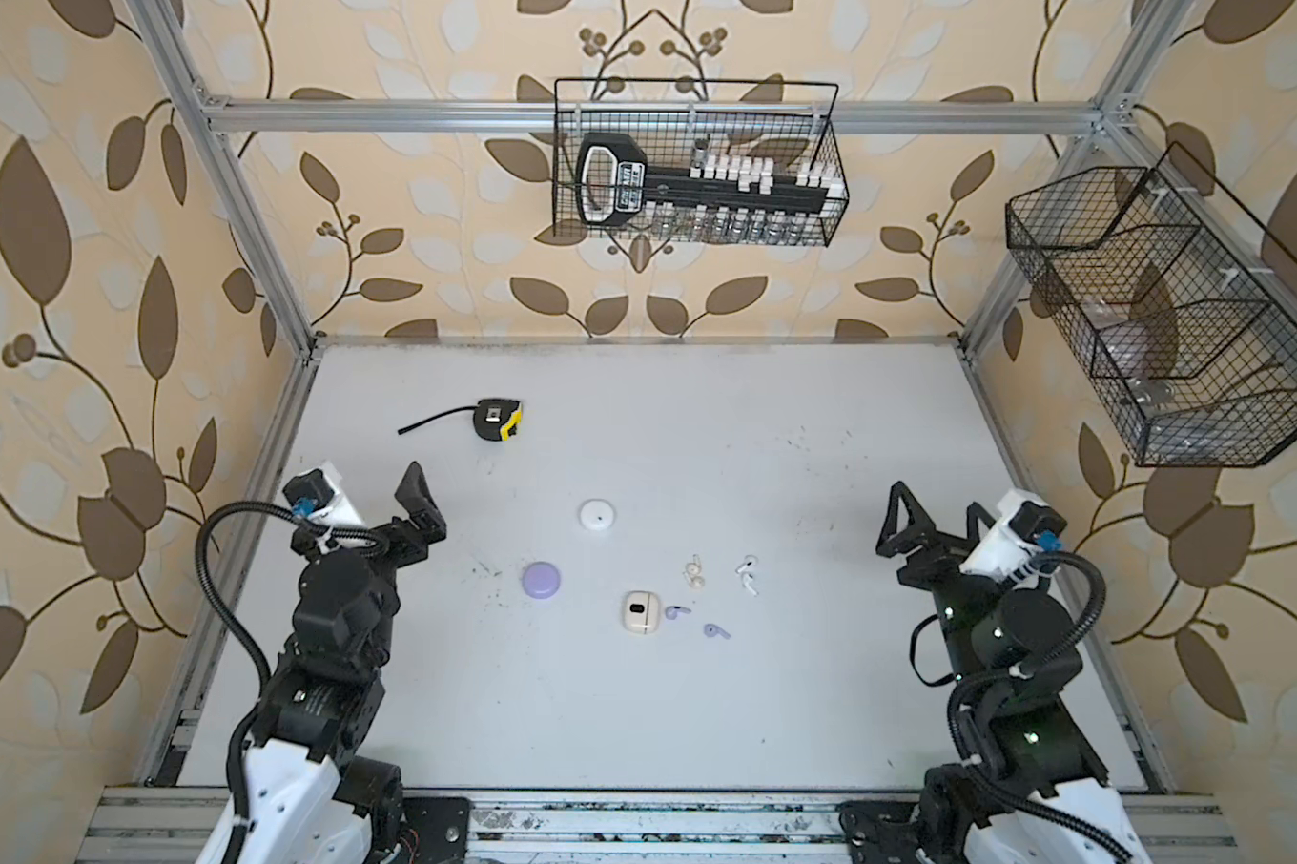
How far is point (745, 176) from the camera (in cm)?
82.8
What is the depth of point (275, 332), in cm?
120.3
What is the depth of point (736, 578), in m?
0.94
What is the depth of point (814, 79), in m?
0.92
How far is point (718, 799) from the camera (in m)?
0.78
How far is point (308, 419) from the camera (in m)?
1.14
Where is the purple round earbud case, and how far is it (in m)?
(540, 580), 0.940 m
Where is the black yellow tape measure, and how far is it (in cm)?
(492, 419), 107.7 cm
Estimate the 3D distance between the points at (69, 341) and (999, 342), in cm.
132.0
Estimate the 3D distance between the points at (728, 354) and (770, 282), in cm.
13.8
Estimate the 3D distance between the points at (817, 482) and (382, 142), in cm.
79.5
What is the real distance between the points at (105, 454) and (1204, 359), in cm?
119.6
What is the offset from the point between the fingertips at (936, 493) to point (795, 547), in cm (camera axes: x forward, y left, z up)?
22.9, 8.4, -10.2
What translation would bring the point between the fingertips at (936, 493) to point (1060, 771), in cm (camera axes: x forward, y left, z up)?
-19.3, -0.3, -19.7
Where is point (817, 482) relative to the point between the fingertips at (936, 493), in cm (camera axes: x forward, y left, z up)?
30.4, 3.0, -1.8
